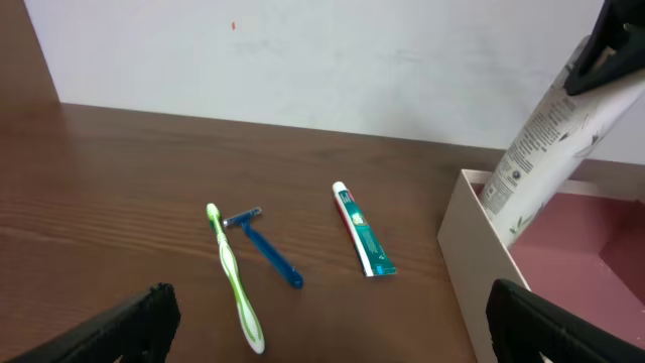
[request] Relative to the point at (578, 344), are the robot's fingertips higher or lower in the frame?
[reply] Higher.
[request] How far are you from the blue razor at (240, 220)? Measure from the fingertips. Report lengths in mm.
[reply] 289
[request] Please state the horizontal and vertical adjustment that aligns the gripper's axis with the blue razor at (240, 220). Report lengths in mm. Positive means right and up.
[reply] (-95, -129)
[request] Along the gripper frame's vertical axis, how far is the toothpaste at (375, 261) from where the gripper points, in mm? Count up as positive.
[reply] -141
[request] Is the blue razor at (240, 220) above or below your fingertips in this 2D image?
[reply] Above.
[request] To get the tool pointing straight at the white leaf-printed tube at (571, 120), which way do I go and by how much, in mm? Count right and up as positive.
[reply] (177, 10)
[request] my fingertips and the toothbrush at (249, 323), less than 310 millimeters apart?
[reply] Yes.
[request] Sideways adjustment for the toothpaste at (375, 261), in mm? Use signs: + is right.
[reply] 50
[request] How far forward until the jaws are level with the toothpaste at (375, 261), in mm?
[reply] 185
